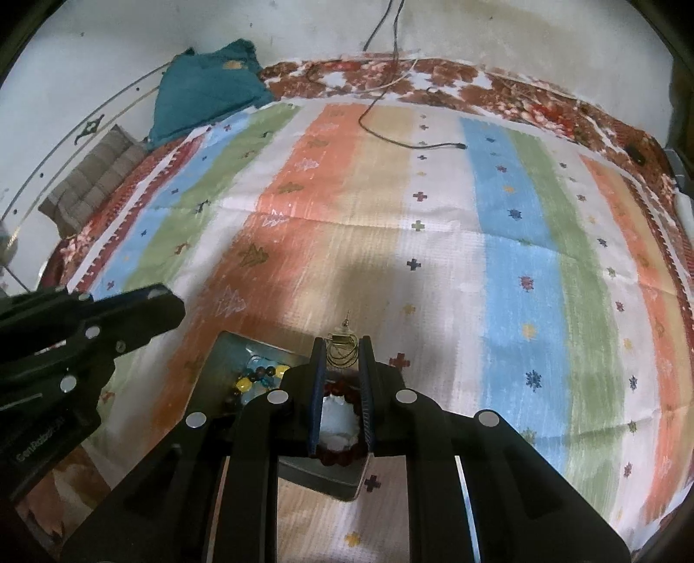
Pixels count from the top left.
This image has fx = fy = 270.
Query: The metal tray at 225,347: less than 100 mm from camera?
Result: No.
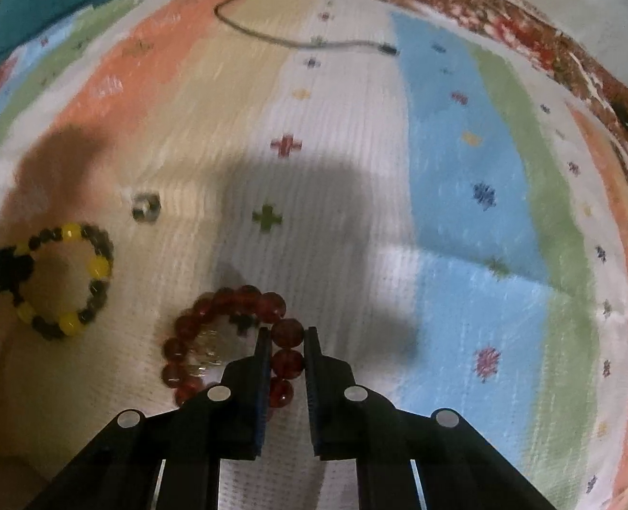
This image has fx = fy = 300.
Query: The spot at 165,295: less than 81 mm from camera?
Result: No.
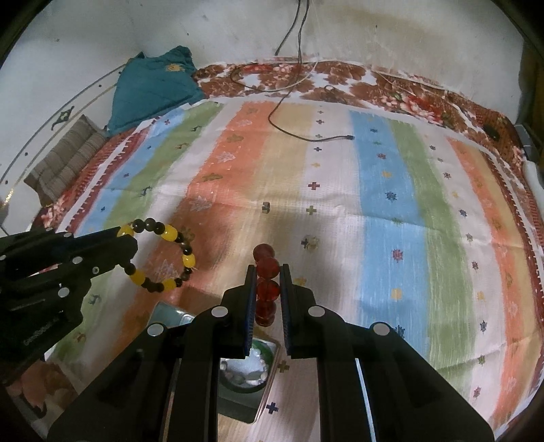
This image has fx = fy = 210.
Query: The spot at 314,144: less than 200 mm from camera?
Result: No.
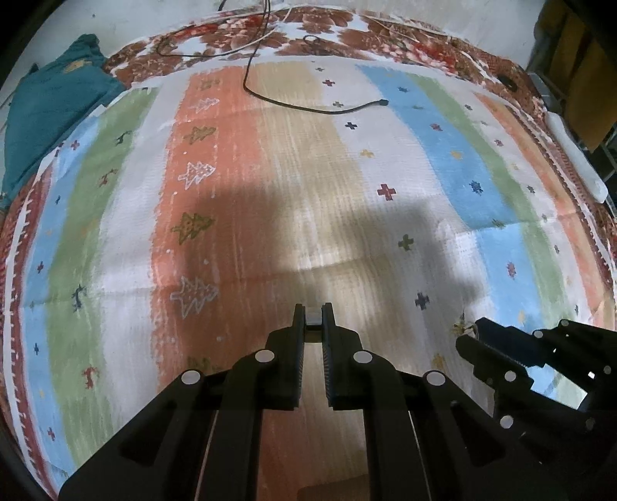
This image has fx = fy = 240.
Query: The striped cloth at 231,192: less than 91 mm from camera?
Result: No.
